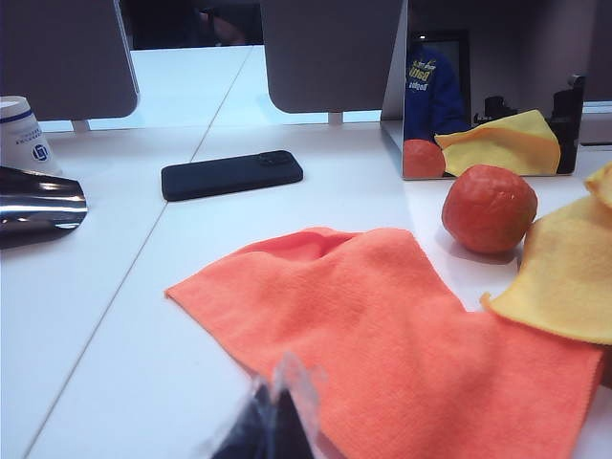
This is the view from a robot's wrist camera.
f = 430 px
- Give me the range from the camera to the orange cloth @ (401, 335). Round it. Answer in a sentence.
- The depth is 24 centimeters.
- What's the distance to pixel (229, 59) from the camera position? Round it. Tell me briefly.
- 114 centimeters.
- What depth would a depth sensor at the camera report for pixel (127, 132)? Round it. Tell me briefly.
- Maybe 68 centimeters.
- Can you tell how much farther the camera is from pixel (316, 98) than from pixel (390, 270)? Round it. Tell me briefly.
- 37 centimeters, approximately.
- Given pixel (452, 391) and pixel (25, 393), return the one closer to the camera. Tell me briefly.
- Pixel (452, 391), I think.
